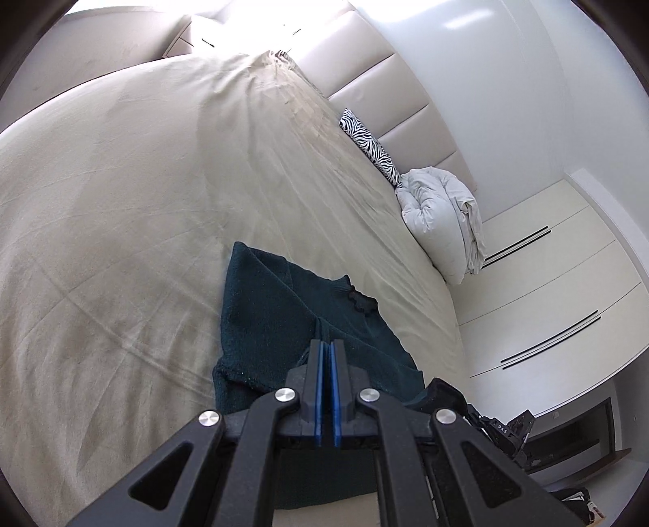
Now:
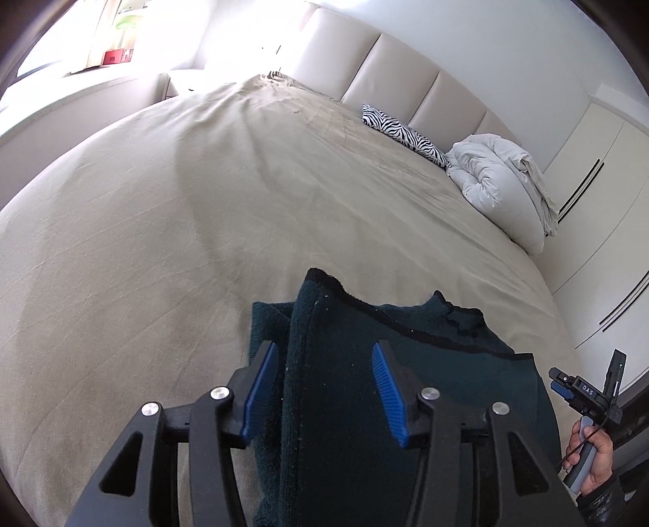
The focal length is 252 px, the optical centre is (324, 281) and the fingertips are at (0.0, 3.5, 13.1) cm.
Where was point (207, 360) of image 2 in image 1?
[203, 266]
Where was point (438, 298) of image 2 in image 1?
[345, 280]
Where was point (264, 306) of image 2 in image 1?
[243, 246]
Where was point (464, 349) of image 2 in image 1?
[356, 321]
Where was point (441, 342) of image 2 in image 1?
[339, 310]
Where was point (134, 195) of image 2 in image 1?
[166, 144]
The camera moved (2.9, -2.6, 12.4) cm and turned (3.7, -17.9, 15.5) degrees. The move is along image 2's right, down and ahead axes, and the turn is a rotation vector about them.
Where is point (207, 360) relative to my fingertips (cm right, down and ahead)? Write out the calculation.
In image 1: (203, 266)
Lens distortion: significant, but it mostly cancels in the depth
Corrected for the turn = (203, 266) rotated by (-3.7, 17.9, -15.5) degrees = (291, 303)
Shift in x = 291 - 207 = 84 px
Pixels from centre = 291 - 324 = -33 px
Depth = (focal length × move right - pixels from centre × move ahead) / shift = (252 × 2.9 - (-33) × 12.4) / 84 = (730.8 - (-409.2)) / 84 = 1140 / 84 = 13.6 cm
Right of the camera ≈ -7.2 cm
Down from the camera ≈ 4.8 cm
Offset = (right, down, depth) - fingertips = (-7.2, 4.8, 13.6) - (0.0, 3.5, 13.1) = (-7.2, 1.3, 0.5) cm
Between the fingers? no
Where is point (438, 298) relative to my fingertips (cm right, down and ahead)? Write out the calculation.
In image 1: (345, 280)
Lens distortion: too large to triangulate
Estimated depth ≈ 29.1 cm
Right of the camera ≈ 14.3 cm
Down from the camera ≈ 2.1 cm
Offset = (right, down, depth) - fingertips = (14.3, 2.1, 29.1) - (0.0, 3.5, 13.1) = (14.3, -1.4, 16.0) cm
Between the fingers? no
